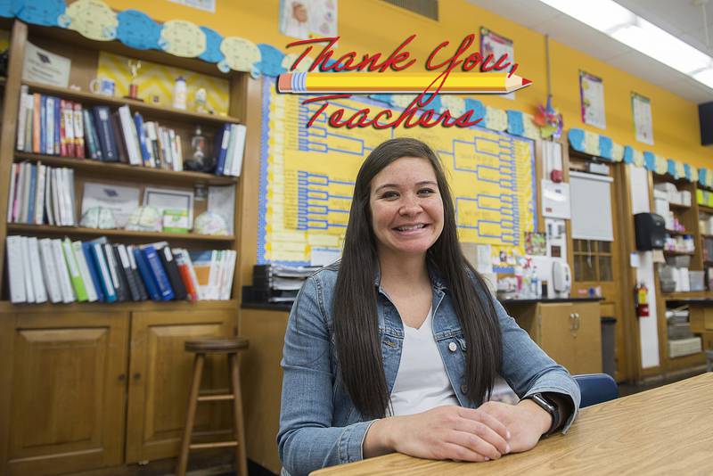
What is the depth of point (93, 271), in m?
2.672
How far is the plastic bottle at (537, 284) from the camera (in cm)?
443.8
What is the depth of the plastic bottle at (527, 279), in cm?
443.8
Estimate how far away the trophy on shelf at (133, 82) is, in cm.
314.1
